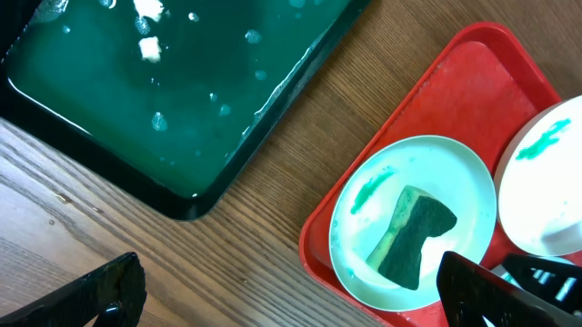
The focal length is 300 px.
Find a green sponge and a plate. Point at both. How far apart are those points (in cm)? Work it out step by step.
Green sponge: pixel (423, 218), depth ≈ 28.0 cm
Plate: pixel (431, 163), depth ≈ 30.1 cm
Gap across the image ≈ 5.5 cm
Depth gap = 30.1 − 28.0 = 2.1 cm
Distance = √(gap across the image² + depth gap²) = √(5.5² + 2.1²) = 5.9 cm
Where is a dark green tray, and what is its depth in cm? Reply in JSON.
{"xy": [23, 113], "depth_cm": 20.7}
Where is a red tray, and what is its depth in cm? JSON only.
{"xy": [482, 91], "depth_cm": 29.8}
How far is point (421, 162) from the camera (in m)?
0.30
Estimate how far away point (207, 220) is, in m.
0.27
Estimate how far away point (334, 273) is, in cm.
30.2
